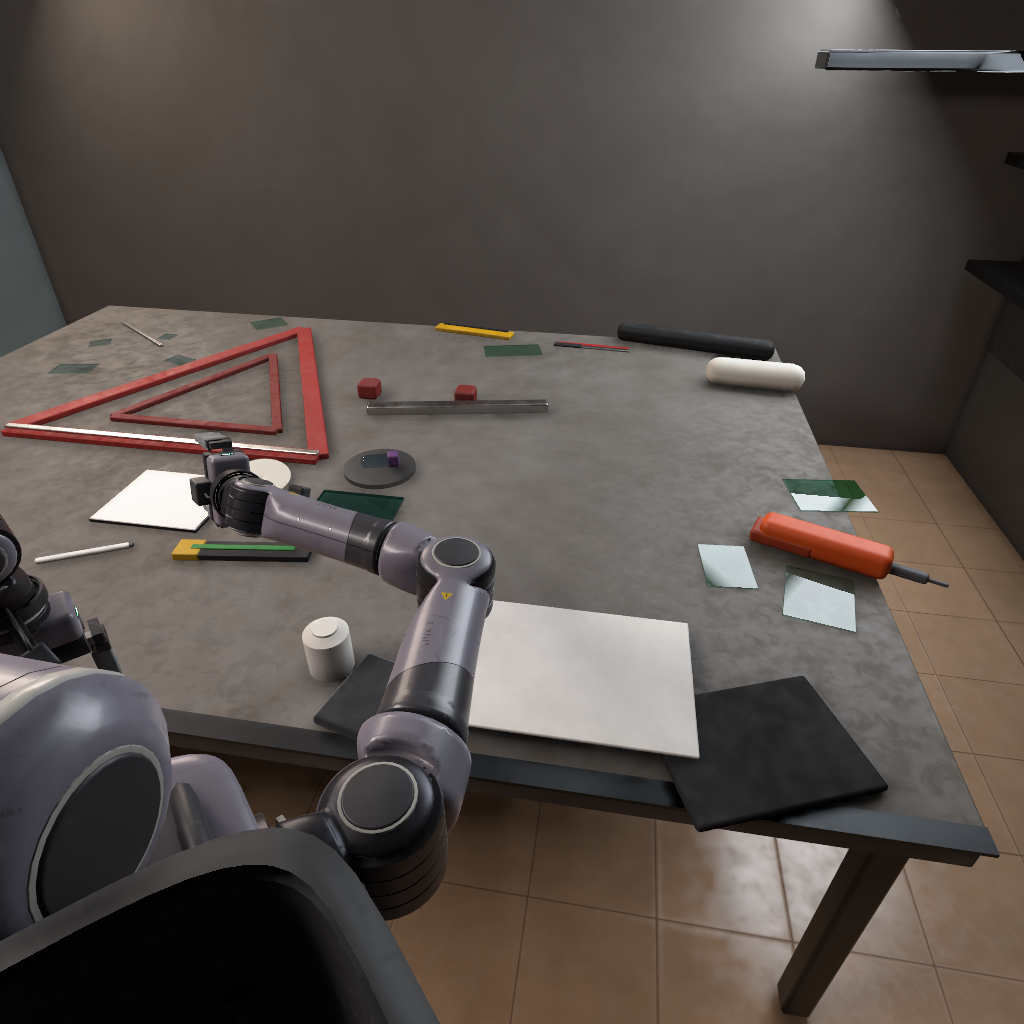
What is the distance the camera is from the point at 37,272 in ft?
11.64

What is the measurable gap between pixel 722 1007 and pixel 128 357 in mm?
2524

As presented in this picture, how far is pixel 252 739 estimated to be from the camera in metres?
1.04

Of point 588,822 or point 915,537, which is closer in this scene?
point 588,822

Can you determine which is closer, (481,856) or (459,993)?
(459,993)

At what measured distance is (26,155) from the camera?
10.744 feet

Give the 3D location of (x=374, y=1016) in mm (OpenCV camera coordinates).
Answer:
(-47, 171, 230)

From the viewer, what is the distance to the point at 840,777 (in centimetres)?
98.1

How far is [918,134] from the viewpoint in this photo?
8.739ft

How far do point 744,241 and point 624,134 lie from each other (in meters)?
0.69

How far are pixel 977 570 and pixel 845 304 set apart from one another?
1.28 metres

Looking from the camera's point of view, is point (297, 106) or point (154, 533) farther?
point (297, 106)

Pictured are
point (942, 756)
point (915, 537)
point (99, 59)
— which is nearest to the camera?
point (942, 756)

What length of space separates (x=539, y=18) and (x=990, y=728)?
296.1cm

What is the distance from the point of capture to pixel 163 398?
202.9 cm

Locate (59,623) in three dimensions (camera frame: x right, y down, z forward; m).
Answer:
(-0.416, 0.103, 0.623)

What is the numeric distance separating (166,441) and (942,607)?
260.7 cm

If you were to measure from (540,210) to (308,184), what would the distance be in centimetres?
108.9

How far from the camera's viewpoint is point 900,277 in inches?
116.49

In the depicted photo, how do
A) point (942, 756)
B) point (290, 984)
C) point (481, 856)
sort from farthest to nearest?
point (481, 856), point (942, 756), point (290, 984)

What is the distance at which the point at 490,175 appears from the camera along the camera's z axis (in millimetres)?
2994

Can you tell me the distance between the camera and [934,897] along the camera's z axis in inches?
63.20

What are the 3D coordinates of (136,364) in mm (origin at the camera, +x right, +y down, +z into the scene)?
(-1261, -495, 2273)
